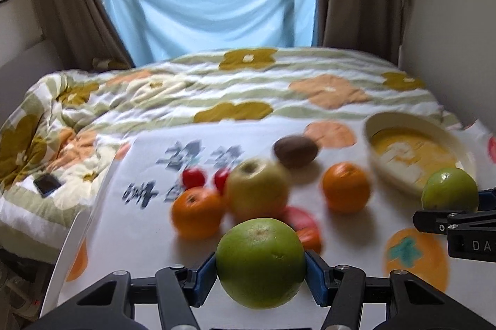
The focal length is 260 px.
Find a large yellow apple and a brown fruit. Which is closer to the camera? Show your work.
Large yellow apple: at (256, 189), depth: about 26.4 cm
Brown fruit: at (295, 151), depth: about 34.1 cm
Depths: 26.4 < 34.1
Answer: large yellow apple
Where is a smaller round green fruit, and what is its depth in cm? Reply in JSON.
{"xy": [451, 189], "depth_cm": 16.8}
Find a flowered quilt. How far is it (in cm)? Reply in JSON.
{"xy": [73, 119], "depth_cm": 84.3}
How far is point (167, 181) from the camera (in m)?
0.35
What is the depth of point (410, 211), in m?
0.30
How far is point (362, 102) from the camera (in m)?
0.85
